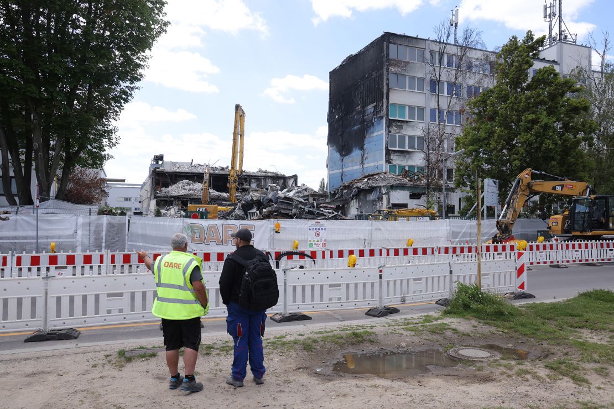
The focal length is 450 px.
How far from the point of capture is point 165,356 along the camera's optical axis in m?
6.02

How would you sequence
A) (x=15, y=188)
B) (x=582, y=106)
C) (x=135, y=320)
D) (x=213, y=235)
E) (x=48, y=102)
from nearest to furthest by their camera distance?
(x=135, y=320) → (x=213, y=235) → (x=48, y=102) → (x=582, y=106) → (x=15, y=188)

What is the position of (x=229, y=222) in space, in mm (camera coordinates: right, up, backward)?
(-3075, -716, -17984)

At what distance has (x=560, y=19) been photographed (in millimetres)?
50719

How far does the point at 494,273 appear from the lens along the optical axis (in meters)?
11.0

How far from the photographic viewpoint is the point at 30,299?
7.24 metres

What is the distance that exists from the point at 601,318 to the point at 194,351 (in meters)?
7.53

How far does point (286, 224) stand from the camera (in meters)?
17.7

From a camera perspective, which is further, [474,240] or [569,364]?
[474,240]

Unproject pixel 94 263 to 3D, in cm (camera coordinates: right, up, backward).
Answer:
(-517, -144, -1101)

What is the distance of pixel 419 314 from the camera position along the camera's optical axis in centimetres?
922

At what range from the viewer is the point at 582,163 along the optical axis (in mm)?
28188

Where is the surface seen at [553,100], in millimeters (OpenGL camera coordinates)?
(15529, 6521, -28375)

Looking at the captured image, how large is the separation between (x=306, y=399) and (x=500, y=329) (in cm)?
452

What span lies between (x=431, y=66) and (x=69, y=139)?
111ft

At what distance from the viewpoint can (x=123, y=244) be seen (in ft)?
65.6

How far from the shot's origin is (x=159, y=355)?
609cm

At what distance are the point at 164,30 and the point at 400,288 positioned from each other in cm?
2378

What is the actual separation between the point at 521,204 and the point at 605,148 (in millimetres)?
18582

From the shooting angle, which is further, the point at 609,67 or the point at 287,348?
the point at 609,67

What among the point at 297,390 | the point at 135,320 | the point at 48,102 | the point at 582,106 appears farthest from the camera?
the point at 582,106

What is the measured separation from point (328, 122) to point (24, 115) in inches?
1401

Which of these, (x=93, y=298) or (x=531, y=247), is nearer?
(x=93, y=298)
